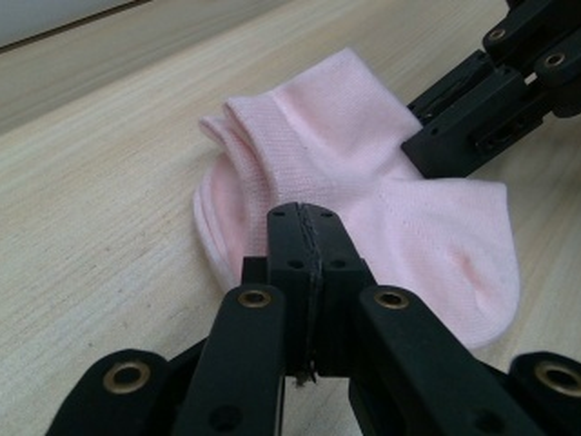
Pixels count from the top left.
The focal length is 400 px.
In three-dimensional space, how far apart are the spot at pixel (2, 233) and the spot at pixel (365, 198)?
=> Roughly 108 mm.
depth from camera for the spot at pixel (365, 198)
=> About 118 mm.
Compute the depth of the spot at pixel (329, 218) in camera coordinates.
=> 88 mm or so.
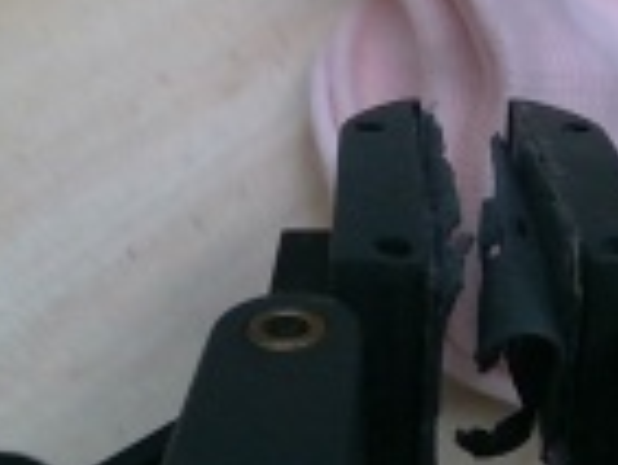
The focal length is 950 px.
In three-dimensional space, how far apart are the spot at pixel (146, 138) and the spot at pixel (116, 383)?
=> Roughly 36 mm.
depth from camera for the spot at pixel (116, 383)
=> About 124 mm.
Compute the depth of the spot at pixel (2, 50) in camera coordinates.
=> 144 mm or so.
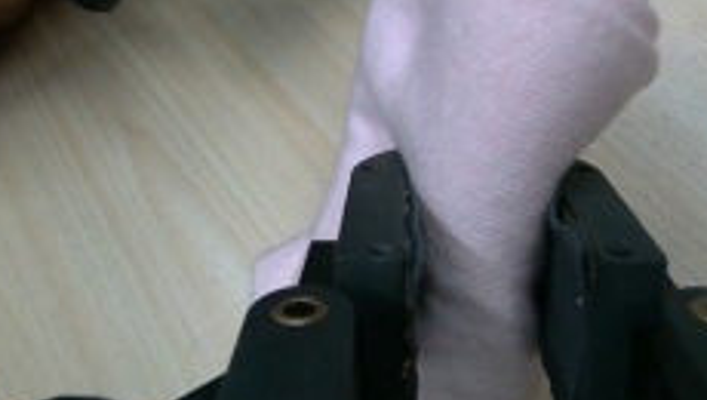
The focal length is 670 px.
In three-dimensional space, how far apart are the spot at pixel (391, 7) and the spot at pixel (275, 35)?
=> Roughly 96 mm.
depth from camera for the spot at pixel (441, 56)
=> About 82 mm.
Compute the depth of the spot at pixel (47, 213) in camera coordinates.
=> 191 mm or so.
